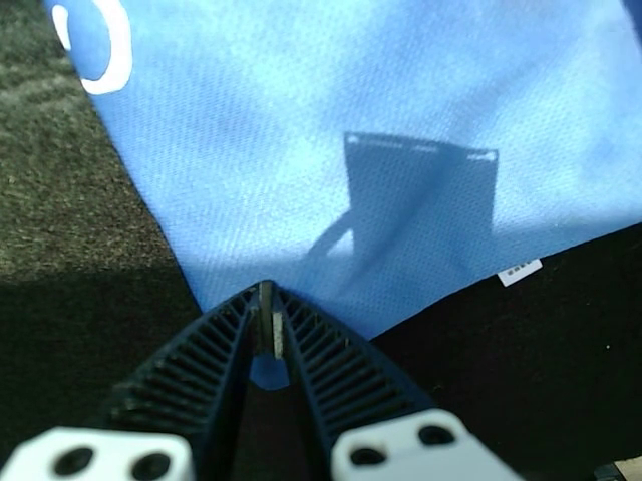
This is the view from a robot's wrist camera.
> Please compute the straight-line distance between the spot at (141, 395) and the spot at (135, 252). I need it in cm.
6.4
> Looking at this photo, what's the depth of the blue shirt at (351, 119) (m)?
0.125
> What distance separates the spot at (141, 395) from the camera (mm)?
88
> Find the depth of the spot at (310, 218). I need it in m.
0.133
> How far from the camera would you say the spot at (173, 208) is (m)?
0.131
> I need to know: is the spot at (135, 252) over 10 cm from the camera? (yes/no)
Yes
